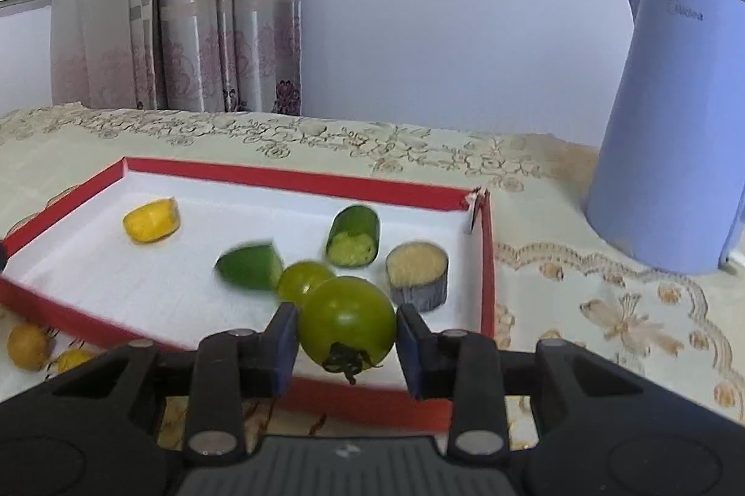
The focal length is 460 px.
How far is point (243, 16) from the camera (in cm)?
103.3
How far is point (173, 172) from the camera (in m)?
0.380
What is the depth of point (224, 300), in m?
0.269
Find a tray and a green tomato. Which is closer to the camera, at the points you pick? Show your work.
Tray: pixel (77, 276), depth ~ 27.8 cm
Green tomato: pixel (348, 323), depth ~ 12.5 cm
Comparison: 12.5 < 27.8
Closer to the camera: green tomato
